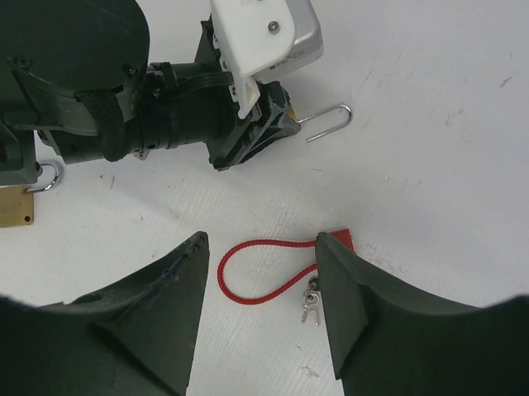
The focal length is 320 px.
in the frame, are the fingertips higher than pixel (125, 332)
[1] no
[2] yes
2
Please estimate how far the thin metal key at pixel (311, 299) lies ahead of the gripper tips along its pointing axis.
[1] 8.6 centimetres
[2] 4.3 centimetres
2
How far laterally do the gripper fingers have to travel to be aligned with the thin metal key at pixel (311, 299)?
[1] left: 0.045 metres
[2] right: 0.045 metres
2
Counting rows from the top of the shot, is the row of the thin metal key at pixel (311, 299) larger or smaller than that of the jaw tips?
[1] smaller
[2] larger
2
